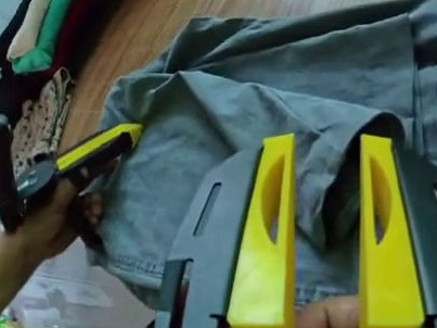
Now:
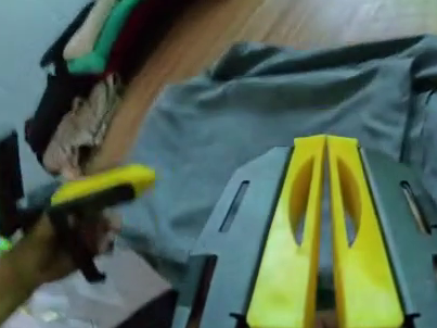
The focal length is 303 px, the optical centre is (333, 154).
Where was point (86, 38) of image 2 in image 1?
[28, 33]
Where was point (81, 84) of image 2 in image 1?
[29, 85]
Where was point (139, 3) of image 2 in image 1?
out of view
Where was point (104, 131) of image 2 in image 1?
[59, 136]
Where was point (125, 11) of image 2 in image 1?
out of view
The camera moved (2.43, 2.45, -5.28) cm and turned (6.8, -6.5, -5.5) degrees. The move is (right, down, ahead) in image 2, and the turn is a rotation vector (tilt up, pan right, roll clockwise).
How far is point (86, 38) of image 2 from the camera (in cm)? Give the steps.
Match in image 1: (28, 33)
Lens distortion: too large to triangulate
Depth by eye ~ 72.2 cm
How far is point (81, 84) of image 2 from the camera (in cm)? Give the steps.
Match in image 1: (29, 85)
Lens distortion: too large to triangulate
Depth by eye ~ 87.2 cm
